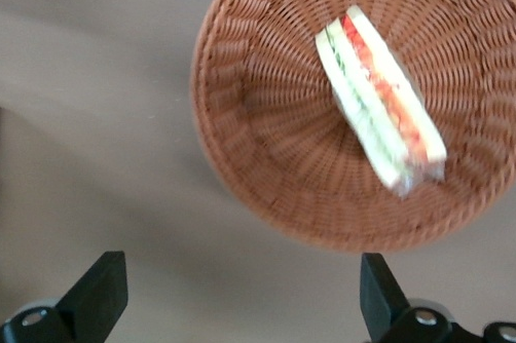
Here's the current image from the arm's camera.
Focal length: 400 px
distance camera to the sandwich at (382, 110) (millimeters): 287
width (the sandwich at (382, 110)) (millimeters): 52
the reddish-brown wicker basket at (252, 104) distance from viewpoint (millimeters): 392
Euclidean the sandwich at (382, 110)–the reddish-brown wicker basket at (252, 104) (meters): 0.15
